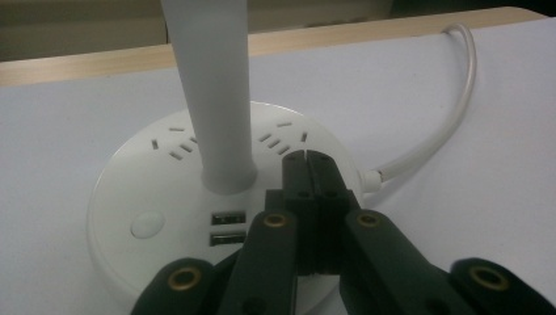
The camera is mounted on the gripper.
camera-to-point (290, 84) distance: 0.228 m
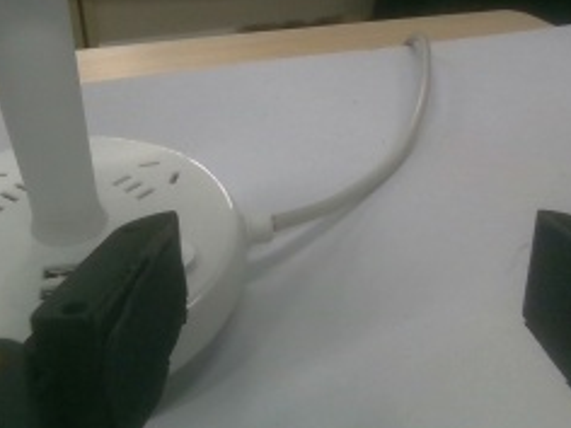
camera-to-point (352, 327) distance: 0.190 m
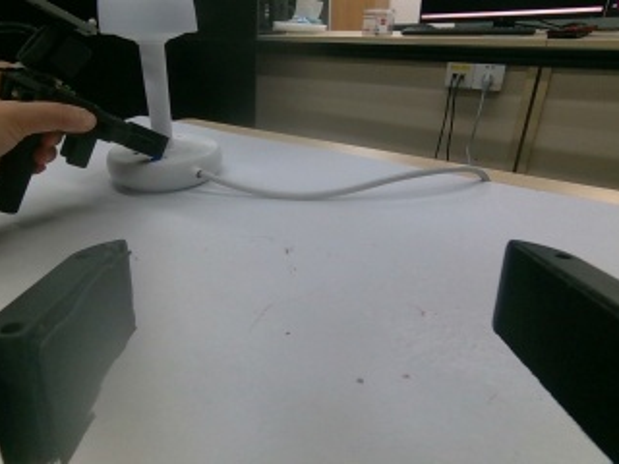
camera-to-point (279, 116) distance: 1.787 m
